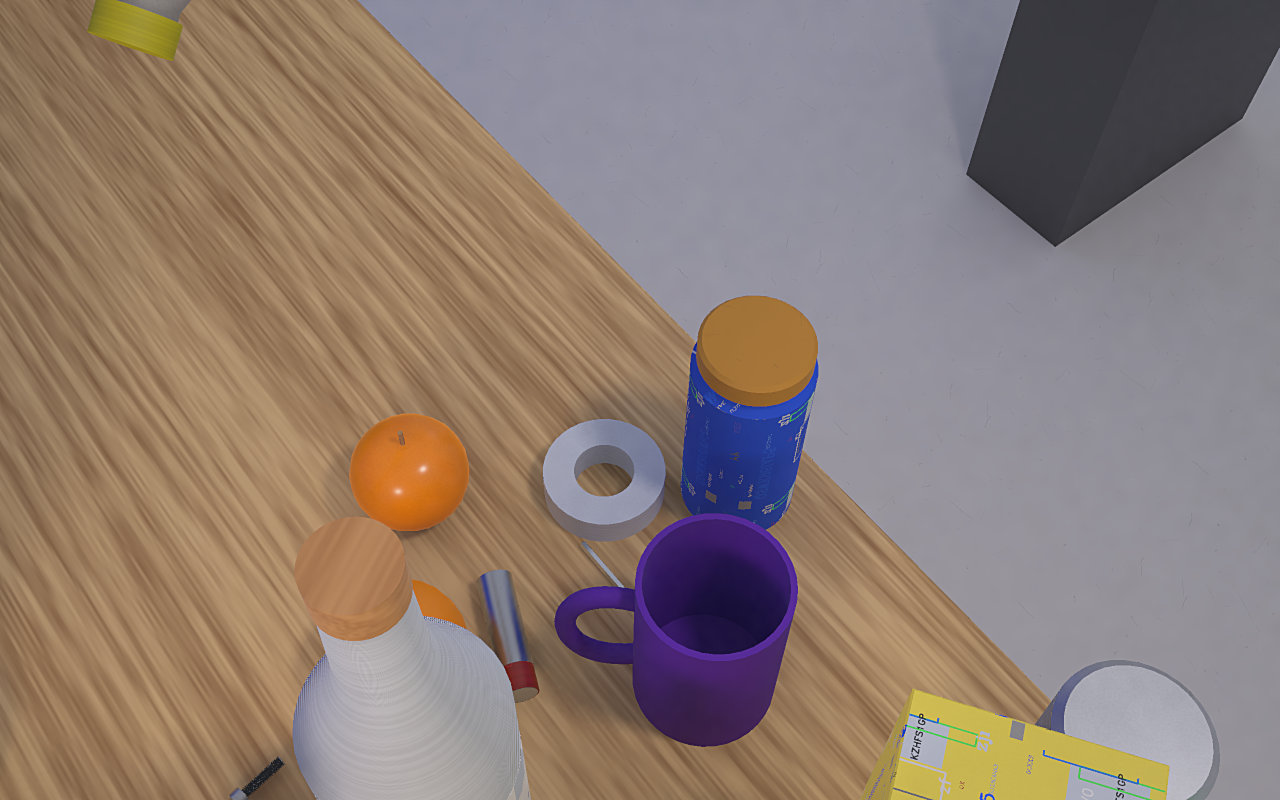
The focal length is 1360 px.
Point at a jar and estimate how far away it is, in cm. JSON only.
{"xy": [748, 409], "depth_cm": 61.7}
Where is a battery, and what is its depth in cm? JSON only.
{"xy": [508, 632], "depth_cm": 66.5}
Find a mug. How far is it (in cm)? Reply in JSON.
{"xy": [702, 609], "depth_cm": 68.2}
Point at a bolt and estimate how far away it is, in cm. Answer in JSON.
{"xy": [257, 780], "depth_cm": 63.4}
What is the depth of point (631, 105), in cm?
190.5
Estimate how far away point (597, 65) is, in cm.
194.9
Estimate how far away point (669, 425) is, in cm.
75.5
